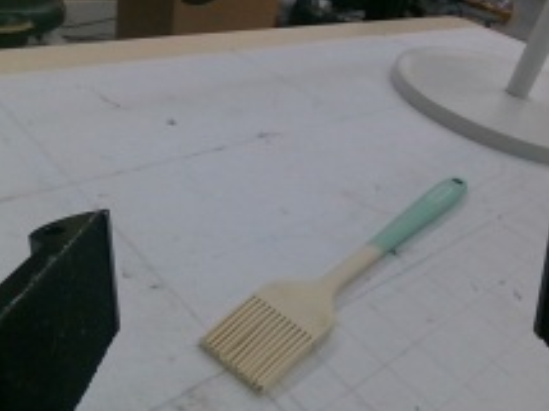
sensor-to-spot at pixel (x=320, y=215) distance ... 0.280 metres
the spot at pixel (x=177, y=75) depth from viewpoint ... 0.395 metres
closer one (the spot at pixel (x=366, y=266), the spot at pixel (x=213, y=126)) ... The spot at pixel (x=366, y=266)
